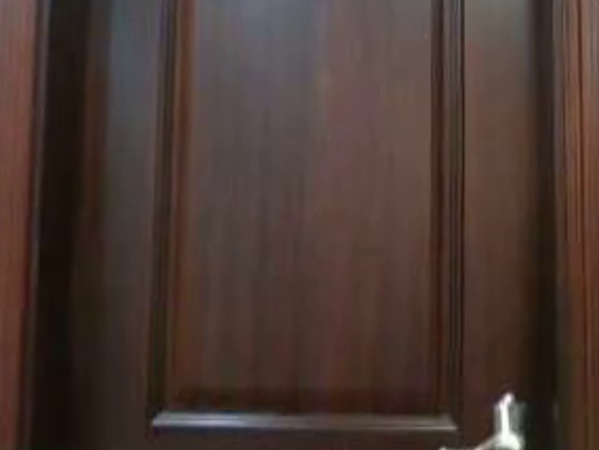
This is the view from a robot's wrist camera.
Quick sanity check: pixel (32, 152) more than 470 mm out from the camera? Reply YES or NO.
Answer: YES
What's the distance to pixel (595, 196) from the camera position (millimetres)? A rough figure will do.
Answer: 841 mm
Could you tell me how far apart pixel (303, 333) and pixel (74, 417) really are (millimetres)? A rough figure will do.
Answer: 333 mm
